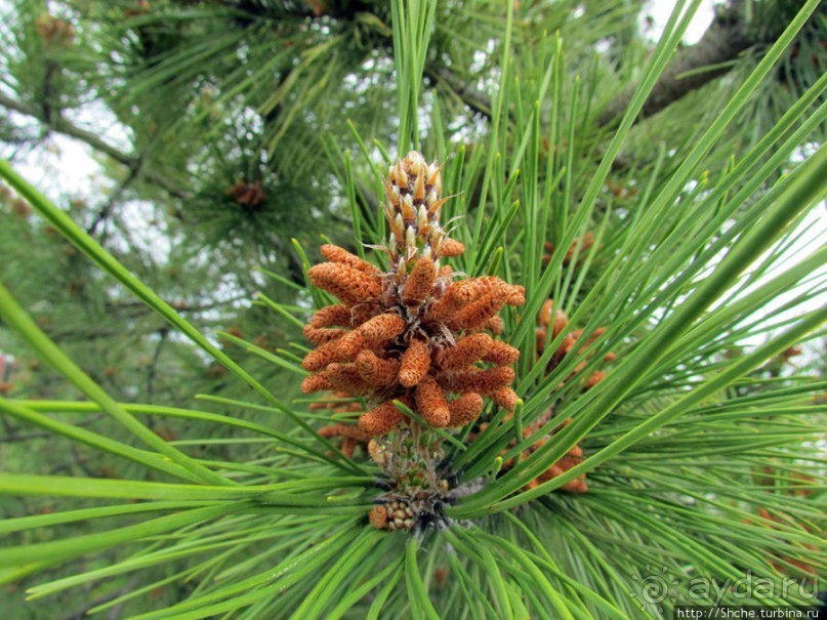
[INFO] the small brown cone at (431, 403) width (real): 0.8 cm
